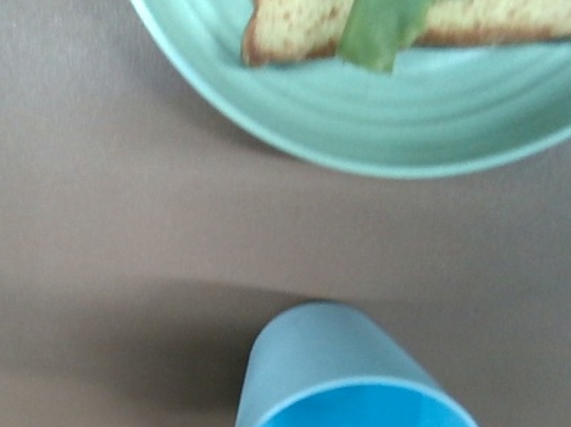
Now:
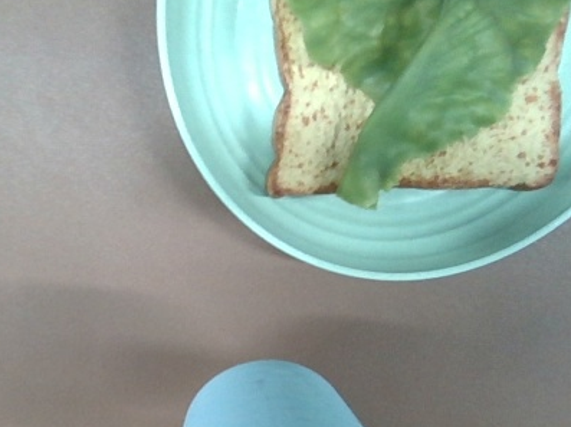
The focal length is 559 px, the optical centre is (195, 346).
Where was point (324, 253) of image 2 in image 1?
[320, 143]
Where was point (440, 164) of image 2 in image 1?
[483, 6]
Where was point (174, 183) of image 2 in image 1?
[122, 57]
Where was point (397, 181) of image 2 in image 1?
[422, 33]
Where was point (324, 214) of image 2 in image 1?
[320, 93]
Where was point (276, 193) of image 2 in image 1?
[254, 59]
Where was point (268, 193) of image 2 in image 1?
[244, 62]
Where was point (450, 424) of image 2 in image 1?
[479, 364]
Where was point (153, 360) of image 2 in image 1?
[111, 293]
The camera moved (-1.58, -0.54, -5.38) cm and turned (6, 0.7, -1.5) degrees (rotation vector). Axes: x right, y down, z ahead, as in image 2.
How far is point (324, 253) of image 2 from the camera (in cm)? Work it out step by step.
Match in image 1: (320, 143)
Lens distortion: small
Corrected for the turn = (320, 143) rotated by (-6, -0.7, 1.5) degrees = (313, 211)
Parallax in y = 211 - 253 = -42 px
Pixels from centre = 211 - 346 = -135 px
Depth = (focal length * move down - pixels from centre * move ahead) / parallax = (559 * (-0.54) - (-135) * (-5.38)) / (-42) = (-301.86 - 726.3) / (-42) = -1028.16 / (-42) = 24.5 cm
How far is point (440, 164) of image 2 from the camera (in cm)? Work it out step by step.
Match in image 1: (483, 6)
Lens distortion: small
Corrected for the turn = (483, 6) rotated by (-6, -0.7, 1.5) degrees = (467, 90)
Parallax in y = 90 - 164 = -74 px
Pixels from centre = 90 - 346 = -256 px
Depth = (focal length * move down - pixels from centre * move ahead) / parallax = (559 * (-0.54) - (-256) * (-5.38)) / (-74) = (-301.86 - 1377.28) / (-74) = -1679.14 / (-74) = 22.7 cm
